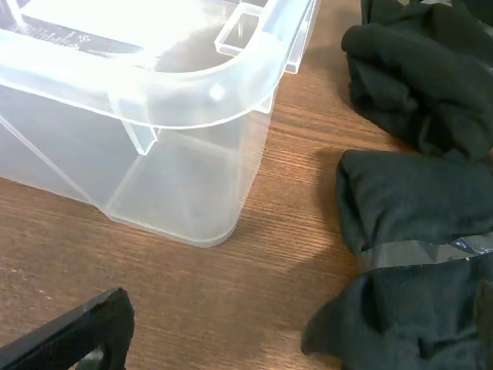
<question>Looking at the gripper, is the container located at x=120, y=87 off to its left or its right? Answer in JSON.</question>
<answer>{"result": "left"}</answer>
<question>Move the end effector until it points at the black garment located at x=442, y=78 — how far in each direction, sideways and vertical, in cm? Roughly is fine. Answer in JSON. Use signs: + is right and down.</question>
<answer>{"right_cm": 10, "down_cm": -4}</answer>
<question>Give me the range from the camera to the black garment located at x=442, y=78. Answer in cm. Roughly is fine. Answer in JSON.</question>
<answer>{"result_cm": 22}</answer>
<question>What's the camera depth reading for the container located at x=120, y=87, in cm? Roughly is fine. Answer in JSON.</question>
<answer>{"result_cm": 10}</answer>
